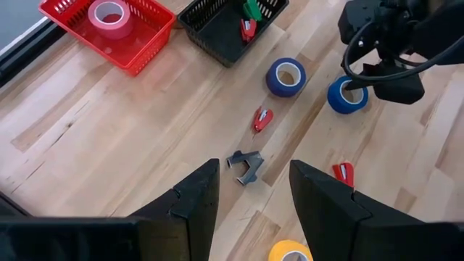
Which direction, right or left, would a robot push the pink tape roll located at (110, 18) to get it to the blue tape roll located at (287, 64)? right
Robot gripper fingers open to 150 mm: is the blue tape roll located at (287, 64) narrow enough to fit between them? Yep.
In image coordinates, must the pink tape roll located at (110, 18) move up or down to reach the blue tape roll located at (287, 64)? down
